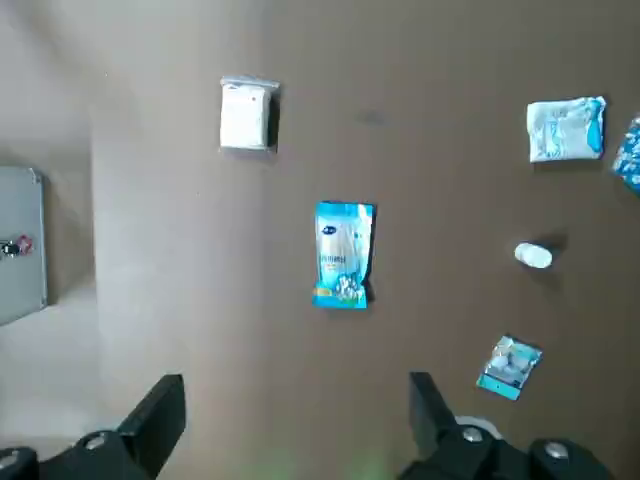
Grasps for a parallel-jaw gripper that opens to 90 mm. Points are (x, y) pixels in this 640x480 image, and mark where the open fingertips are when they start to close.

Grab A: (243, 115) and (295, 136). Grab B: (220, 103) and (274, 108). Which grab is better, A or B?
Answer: B

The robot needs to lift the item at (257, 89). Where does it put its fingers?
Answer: [[219, 114], [274, 118]]

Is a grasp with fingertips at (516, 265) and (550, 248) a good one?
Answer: Yes

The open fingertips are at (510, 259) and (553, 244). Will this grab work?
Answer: Yes

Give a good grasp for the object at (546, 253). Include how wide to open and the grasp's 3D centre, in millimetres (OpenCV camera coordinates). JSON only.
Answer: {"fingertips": [[525, 269], [539, 239]], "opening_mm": 50, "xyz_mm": [328, 21, 598]}

